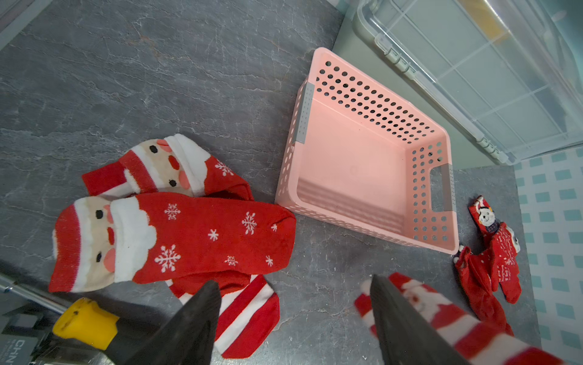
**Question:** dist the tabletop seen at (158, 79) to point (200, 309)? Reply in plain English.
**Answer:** Close to 27.6cm.

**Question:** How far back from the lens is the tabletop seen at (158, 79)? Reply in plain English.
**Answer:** Looks like 25.6cm.

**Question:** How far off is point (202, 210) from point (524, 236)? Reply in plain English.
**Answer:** I get 90.2cm.

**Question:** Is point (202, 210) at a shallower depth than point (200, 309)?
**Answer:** nope

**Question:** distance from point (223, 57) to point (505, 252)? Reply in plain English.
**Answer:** It's about 68.8cm.

